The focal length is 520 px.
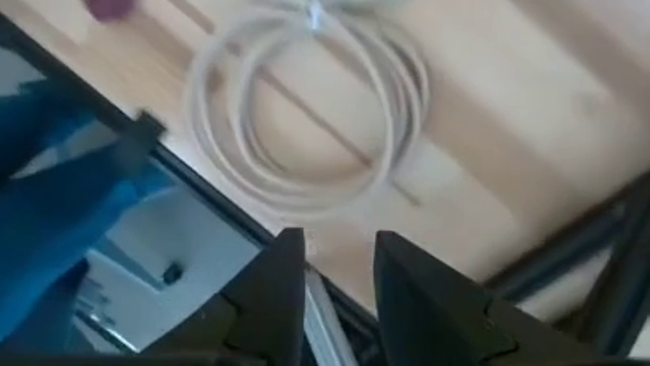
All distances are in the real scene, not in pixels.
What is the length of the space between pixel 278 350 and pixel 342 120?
0.29 m

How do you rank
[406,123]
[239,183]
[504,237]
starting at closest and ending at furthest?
[406,123] < [504,237] < [239,183]

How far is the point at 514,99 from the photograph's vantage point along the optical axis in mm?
312

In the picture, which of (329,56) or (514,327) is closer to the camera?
(514,327)

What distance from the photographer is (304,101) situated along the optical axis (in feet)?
1.13

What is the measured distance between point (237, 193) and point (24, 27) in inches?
7.94

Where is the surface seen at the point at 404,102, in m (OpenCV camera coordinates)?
(0.050, -0.051, 0.328)

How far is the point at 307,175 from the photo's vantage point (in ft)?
1.22

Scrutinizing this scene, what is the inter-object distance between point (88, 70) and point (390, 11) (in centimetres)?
22.7

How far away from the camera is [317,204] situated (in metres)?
0.38

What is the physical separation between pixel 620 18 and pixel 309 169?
0.21 metres

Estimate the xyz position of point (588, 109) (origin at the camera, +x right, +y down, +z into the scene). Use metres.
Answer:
(0.152, -0.043, 0.305)

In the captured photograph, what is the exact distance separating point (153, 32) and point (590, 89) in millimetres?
276

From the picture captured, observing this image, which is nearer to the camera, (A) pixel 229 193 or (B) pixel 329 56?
(B) pixel 329 56

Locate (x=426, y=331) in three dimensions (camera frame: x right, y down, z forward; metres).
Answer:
(0.015, 0.022, 0.078)

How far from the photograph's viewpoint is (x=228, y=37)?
332mm

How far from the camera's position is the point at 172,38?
0.34m

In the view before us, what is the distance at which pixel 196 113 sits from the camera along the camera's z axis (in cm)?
36.8

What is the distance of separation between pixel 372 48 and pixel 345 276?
0.18m

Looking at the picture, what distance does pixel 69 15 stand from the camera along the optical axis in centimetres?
35.2

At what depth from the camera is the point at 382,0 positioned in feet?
0.98

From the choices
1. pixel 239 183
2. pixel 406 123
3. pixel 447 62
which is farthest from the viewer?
pixel 239 183

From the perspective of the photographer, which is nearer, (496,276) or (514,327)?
(514,327)
